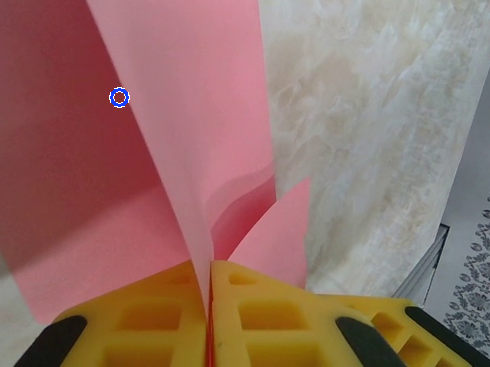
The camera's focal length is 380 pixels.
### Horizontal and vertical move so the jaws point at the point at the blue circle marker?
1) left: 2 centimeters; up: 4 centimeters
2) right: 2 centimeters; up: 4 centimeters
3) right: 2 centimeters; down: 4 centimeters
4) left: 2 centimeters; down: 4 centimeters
1

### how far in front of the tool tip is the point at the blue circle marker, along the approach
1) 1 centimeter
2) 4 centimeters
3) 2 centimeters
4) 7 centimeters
3

